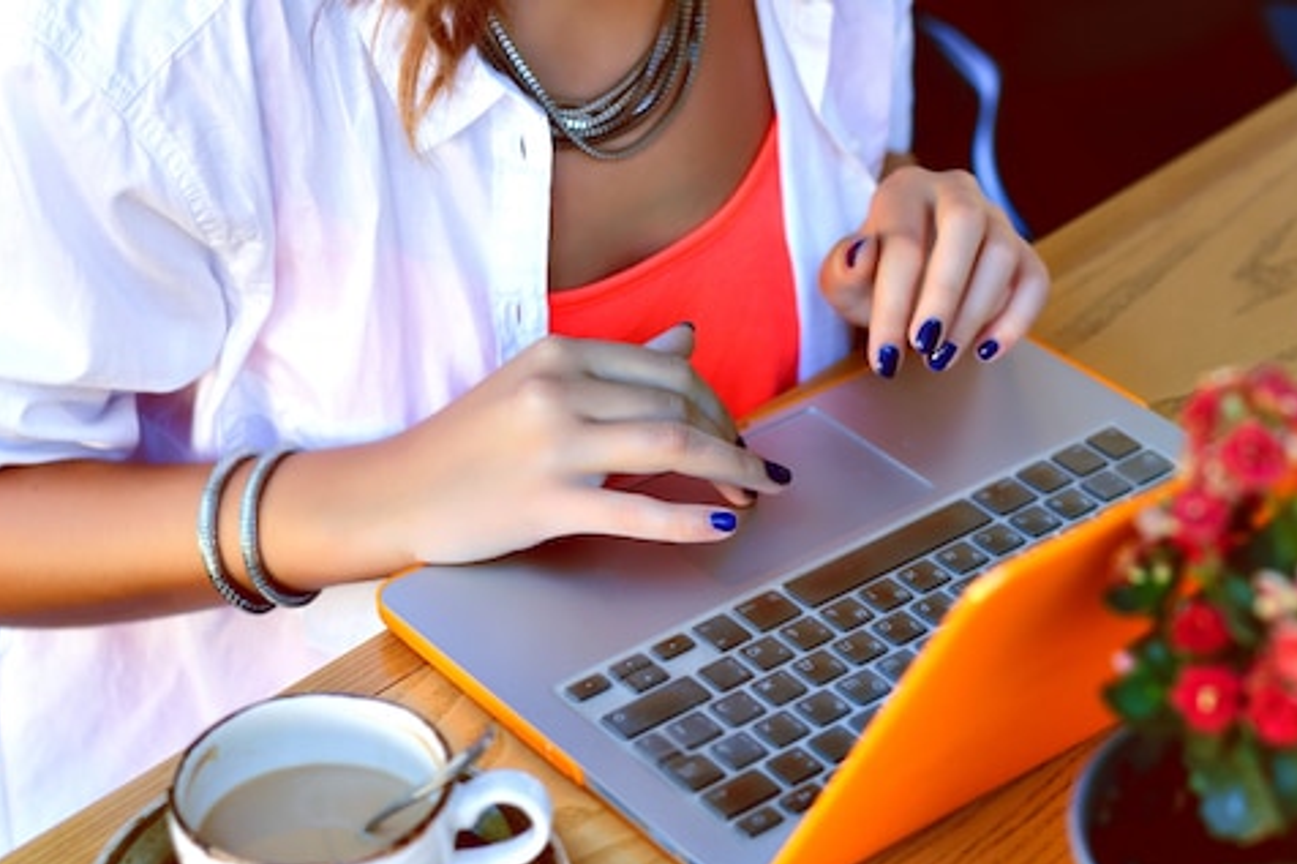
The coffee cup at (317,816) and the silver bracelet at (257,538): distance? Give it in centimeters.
Close to 24.3 cm.
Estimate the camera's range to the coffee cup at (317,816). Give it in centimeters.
The depth is 104.9 cm.
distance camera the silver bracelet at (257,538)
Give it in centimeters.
Its depth is about 126.8 cm.
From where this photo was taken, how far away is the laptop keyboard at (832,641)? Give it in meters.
It's about 1.190 m away.
